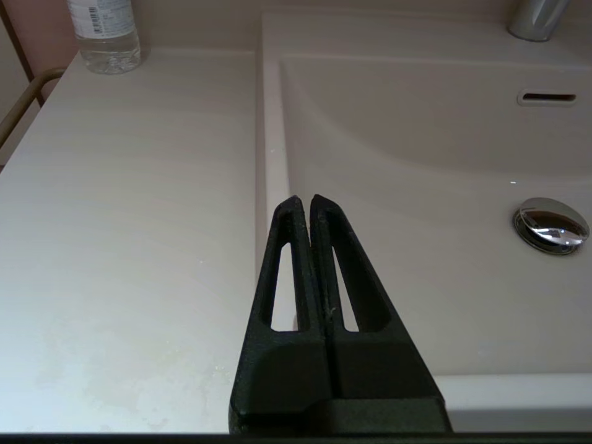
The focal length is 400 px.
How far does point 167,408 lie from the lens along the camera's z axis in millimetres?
228

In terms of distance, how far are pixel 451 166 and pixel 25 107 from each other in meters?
0.508

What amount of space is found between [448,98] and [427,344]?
26.4cm

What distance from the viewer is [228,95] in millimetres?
462

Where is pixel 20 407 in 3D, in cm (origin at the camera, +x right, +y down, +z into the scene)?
(-16.0, 10.8, 21.9)

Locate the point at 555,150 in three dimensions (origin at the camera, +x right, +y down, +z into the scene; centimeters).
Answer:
(29.7, -8.1, 47.9)

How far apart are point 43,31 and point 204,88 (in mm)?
253

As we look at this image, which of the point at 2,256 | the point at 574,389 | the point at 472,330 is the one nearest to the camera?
the point at 574,389

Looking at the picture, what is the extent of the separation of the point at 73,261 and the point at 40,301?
3.7 centimetres

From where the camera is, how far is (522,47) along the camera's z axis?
45.8 centimetres

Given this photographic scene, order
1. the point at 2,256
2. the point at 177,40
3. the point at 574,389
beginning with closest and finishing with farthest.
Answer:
the point at 574,389
the point at 2,256
the point at 177,40

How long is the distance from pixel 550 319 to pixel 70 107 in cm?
52.1

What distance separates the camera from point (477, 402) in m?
0.187

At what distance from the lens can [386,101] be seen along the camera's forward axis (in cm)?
44.3

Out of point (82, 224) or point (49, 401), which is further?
point (82, 224)

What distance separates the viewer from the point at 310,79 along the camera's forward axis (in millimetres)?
425

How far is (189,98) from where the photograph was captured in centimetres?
45.4

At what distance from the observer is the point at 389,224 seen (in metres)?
0.424

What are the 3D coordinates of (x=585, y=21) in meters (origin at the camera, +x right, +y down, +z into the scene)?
(0.351, -0.243, 0.513)

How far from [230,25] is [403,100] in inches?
9.45

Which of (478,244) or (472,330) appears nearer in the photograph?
(472,330)

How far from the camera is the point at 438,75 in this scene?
16.95 inches

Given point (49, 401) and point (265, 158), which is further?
point (265, 158)
